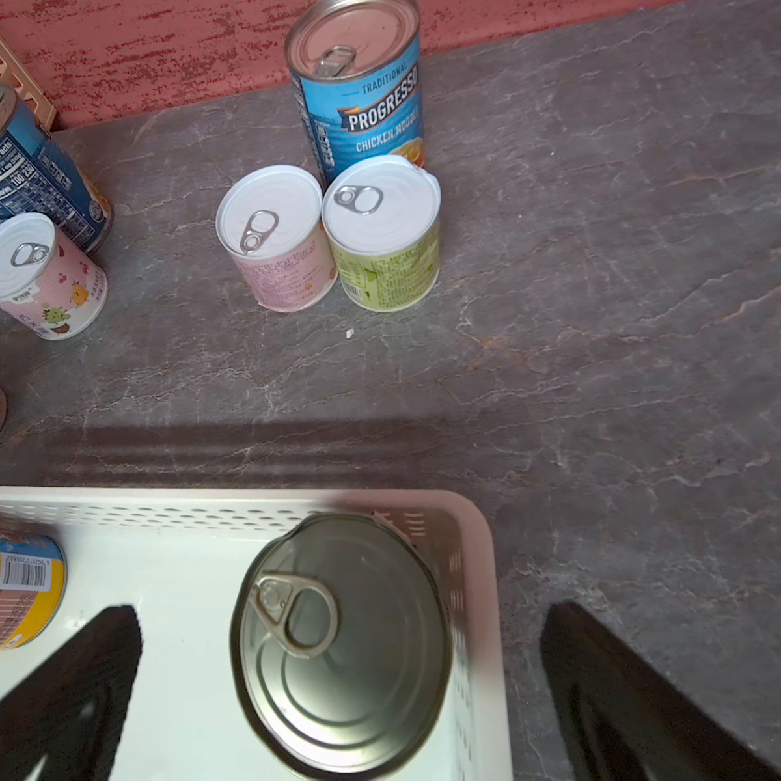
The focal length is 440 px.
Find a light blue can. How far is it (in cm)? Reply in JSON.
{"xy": [359, 101], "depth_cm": 26.8}
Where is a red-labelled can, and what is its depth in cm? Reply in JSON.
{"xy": [342, 648], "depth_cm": 14.4}
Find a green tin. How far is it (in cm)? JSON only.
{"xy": [383, 234], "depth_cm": 26.8}
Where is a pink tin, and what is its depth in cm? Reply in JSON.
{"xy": [276, 237], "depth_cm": 28.8}
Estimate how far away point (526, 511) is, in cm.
24.6
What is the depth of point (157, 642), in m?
0.259
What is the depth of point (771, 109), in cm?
31.3
